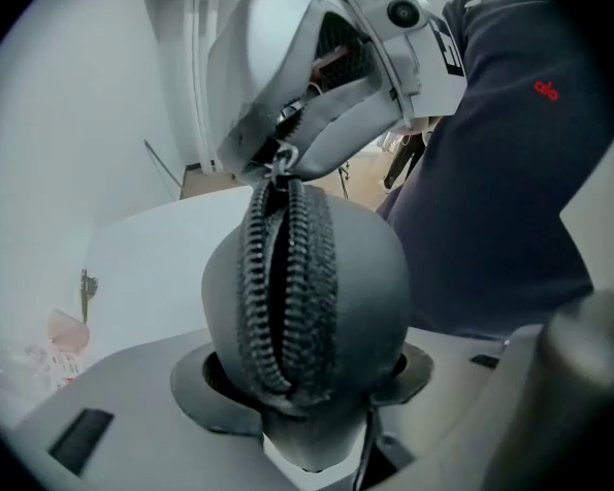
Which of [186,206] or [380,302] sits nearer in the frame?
[380,302]

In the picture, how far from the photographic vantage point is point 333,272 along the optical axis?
5.3cm

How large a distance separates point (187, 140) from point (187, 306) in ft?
6.63

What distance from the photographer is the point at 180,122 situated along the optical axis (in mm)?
1073

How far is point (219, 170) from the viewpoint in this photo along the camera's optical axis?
5.838 ft

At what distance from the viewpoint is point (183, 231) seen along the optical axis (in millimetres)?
356

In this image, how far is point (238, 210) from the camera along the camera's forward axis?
1.421ft

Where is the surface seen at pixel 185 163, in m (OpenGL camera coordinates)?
(-1.558, 1.048, -1.539)

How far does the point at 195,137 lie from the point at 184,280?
1.97 metres

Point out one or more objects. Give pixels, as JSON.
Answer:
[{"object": "glasses case", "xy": [369, 277]}]

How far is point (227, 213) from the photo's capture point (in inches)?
16.56

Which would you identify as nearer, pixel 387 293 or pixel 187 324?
pixel 387 293

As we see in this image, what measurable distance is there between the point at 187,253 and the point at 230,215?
160 mm

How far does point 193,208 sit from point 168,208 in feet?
0.28

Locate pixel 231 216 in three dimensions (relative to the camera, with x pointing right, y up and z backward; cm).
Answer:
(-21.8, 8.5, -41.9)

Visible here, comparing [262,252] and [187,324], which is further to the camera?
[187,324]

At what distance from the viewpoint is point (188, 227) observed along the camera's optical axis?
1.200ft

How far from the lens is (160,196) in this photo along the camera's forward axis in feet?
3.05
